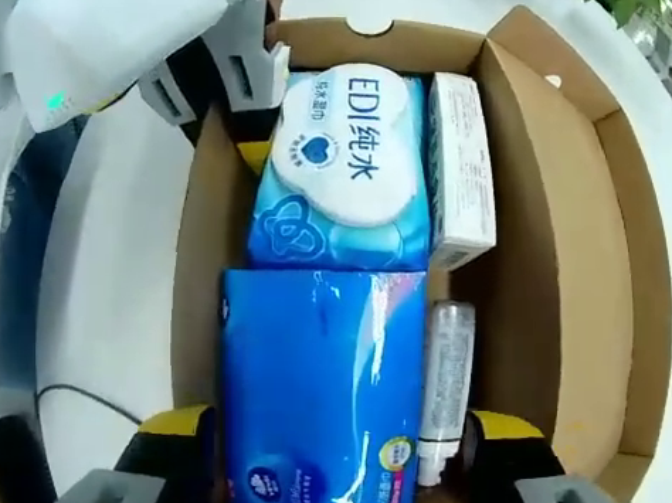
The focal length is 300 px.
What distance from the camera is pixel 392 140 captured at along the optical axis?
14.7 cm

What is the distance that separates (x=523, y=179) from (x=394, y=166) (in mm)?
66

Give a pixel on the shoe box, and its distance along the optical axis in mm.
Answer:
(563, 233), 110 mm

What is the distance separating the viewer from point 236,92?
0.125 meters

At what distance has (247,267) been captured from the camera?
0.150 meters

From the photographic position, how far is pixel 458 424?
0.456ft

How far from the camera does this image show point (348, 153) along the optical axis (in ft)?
0.477

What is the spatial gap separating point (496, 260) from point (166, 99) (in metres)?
0.199

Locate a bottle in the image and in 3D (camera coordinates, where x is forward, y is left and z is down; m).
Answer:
(445, 380), at (0.145, -0.061, 0.070)

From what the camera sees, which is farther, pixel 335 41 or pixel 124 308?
pixel 124 308

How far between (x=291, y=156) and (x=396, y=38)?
106mm

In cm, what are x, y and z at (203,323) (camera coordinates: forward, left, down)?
(12.3, 6.0, 3.2)

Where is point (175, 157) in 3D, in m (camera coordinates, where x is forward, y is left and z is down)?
(0.221, 0.136, -0.083)

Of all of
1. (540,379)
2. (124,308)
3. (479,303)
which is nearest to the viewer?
(540,379)

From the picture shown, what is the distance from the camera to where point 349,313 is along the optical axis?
13.0 cm

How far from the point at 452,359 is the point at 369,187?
0.102 metres

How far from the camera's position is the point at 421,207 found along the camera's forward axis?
147mm

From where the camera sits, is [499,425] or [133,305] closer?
[499,425]

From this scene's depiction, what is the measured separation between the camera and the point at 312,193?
0.141m
